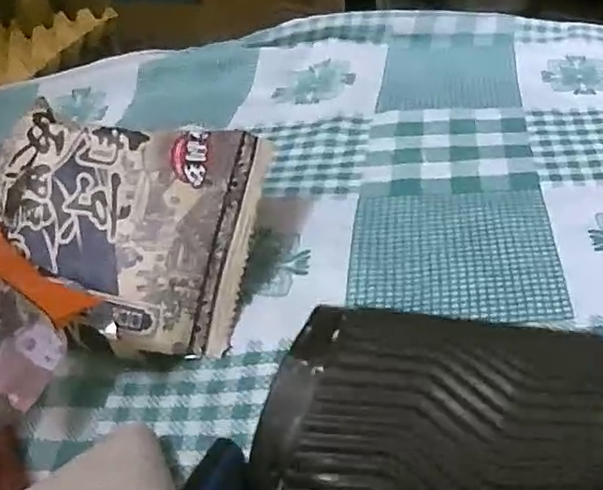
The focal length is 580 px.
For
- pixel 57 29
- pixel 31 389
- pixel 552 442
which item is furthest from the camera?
pixel 57 29

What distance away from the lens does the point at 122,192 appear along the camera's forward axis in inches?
7.87

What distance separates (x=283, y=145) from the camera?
287mm

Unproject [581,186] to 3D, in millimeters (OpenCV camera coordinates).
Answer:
(122, -28, 233)

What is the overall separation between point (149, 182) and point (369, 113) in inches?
5.61

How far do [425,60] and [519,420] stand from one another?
0.276 m

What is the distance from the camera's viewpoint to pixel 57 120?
0.210 m

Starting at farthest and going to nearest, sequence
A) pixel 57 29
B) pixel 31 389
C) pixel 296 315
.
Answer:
1. pixel 57 29
2. pixel 296 315
3. pixel 31 389

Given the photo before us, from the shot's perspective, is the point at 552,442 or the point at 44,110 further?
the point at 44,110

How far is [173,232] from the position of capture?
0.197 metres

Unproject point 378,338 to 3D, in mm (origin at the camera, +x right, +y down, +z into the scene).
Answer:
(16, 20, 123)

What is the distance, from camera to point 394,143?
0.903 ft

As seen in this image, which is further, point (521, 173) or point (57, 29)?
point (57, 29)

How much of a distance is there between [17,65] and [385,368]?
66.8 cm

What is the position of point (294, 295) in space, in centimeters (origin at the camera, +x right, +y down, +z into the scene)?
(-0.3, 1.8, 20.8)

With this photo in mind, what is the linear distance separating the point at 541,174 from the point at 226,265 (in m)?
0.146

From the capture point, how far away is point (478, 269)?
0.670 ft

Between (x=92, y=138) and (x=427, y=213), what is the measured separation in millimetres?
137

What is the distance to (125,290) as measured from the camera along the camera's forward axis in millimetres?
190

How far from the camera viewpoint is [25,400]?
0.163 m

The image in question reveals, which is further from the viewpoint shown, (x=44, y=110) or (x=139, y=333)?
(x=44, y=110)

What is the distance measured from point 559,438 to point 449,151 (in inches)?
7.38

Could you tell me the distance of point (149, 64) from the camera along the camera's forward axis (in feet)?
1.193
